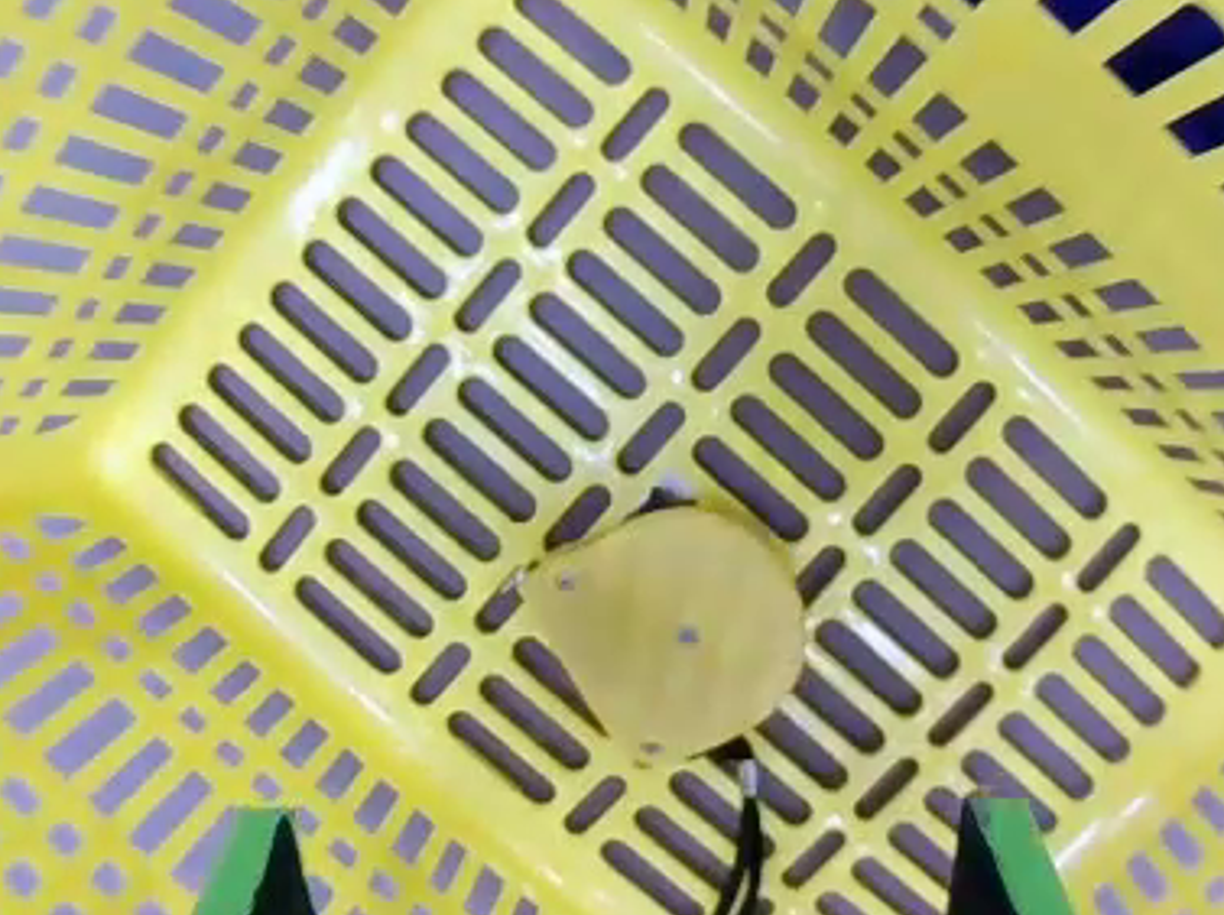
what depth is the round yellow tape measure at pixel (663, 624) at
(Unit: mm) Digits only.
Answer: 272
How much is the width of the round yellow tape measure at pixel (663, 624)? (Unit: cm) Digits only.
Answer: 5.8
